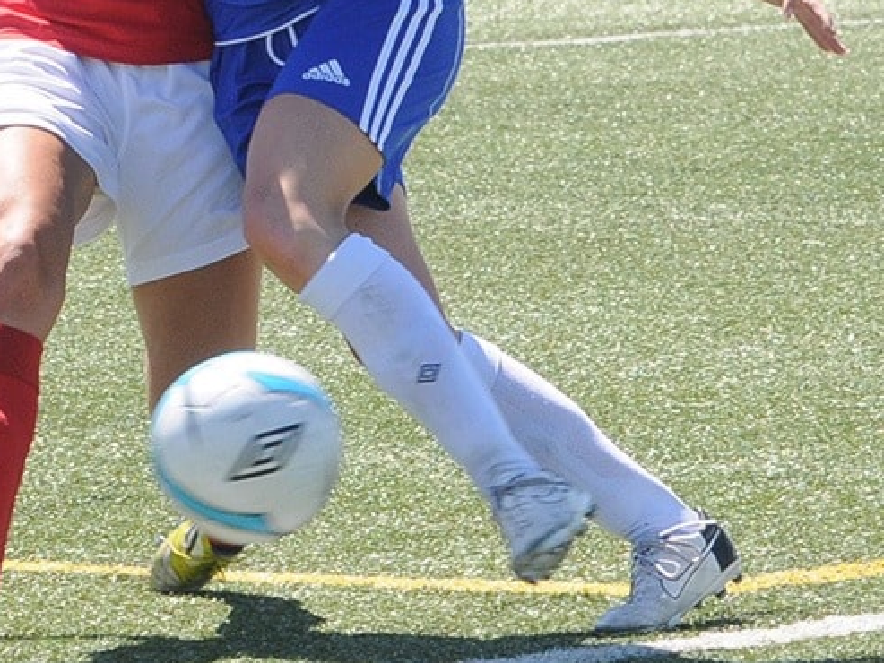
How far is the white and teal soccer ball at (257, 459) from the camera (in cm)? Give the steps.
Opposite edges: (149, 447), (342, 447)
Real size ≈ 27.3 cm
Size in pixels = 342 − 149 = 193 px
Focal length ≈ 5400 px
Depth = focal length × real size ÷ size in pixels = 5400 × 27.3 ÷ 193 = 763.8 cm
